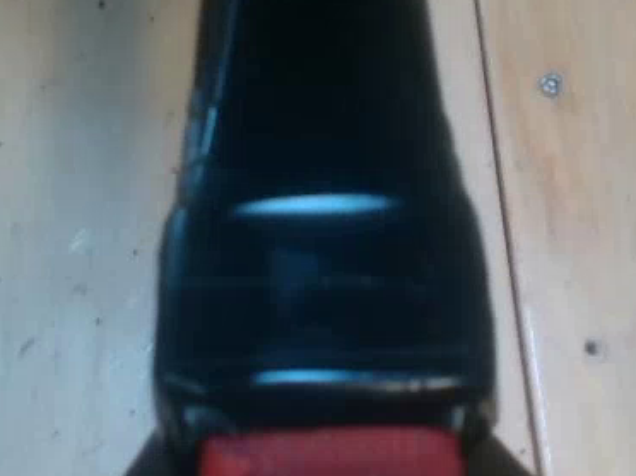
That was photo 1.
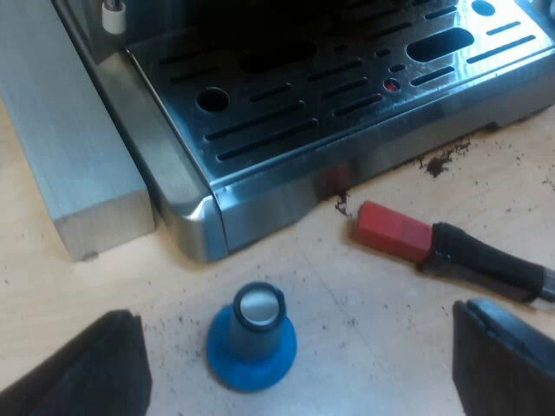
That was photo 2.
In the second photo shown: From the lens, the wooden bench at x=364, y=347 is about 309 mm away.
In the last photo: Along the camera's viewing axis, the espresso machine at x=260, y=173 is 295 mm out.
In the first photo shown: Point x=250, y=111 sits 98 mm from the camera.
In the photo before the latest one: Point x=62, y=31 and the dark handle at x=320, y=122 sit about 199 mm from each other.
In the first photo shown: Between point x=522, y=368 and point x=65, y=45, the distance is 146 mm.
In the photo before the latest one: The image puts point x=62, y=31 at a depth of 279 mm.
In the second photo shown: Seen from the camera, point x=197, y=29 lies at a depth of 340 mm.
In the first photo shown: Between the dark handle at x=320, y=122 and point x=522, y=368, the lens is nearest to the dark handle at x=320, y=122.
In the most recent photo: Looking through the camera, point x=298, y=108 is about 326 mm away.
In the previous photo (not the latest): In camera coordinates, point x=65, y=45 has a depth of 278 mm.
